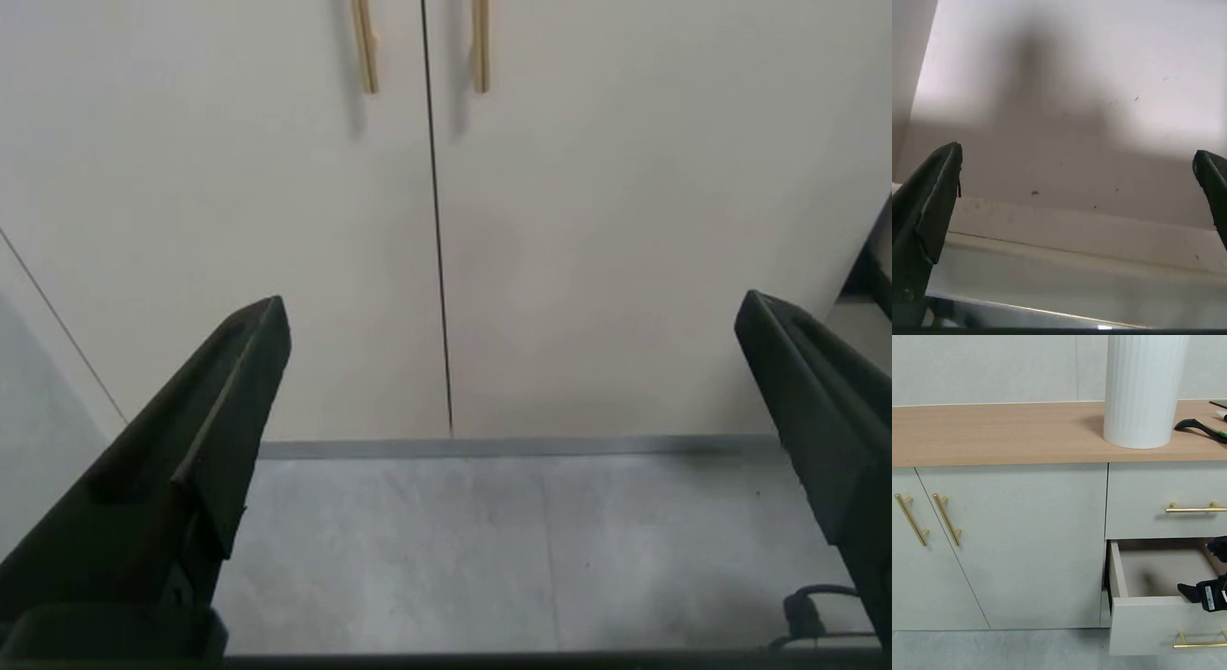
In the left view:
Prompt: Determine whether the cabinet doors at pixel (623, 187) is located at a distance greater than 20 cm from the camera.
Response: Yes

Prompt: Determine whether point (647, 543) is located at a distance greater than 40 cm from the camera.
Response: Yes

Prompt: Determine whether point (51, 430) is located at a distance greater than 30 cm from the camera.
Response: Yes

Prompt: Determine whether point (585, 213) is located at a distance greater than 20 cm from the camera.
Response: Yes

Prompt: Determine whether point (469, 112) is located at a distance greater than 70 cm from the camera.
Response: No

